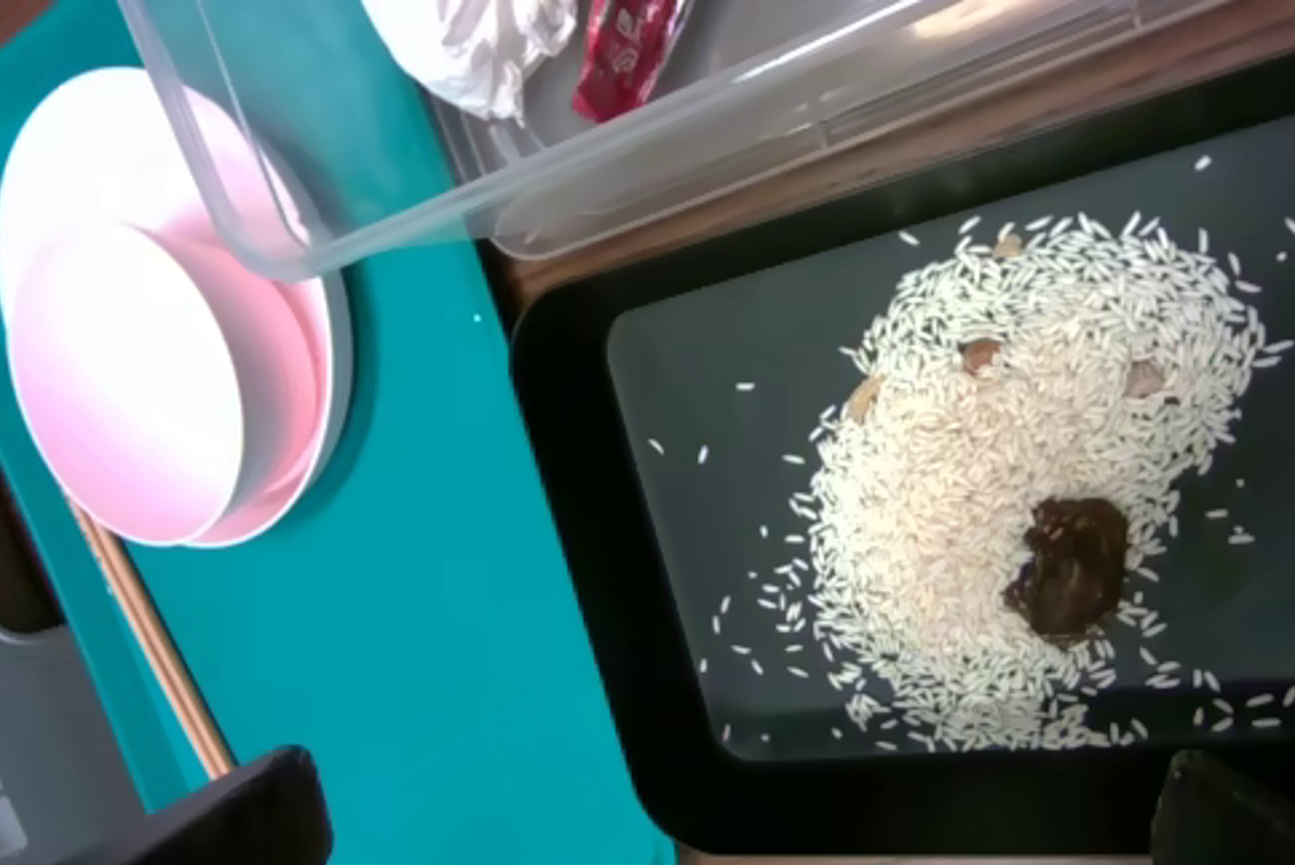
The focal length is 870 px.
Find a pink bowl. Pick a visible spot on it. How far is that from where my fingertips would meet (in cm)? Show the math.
Where the fingertips would meet: pixel (734, 797), depth ≈ 9.5 cm
Pink bowl: pixel (159, 349), depth ≈ 36.0 cm
Ahead = object depth − fingertip depth = 36.0 − 9.5 = 26.5 cm
Right of the fingertips ≈ -24.1 cm
Down from the fingertips ≈ -8.9 cm
Straight-line distance = √(ahead² + right² + down²) = √(26.5² + (-24.1)² + (-8.9)²) = 36.9 cm
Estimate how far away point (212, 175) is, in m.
0.208
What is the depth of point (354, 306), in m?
0.336
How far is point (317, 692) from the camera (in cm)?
39.5
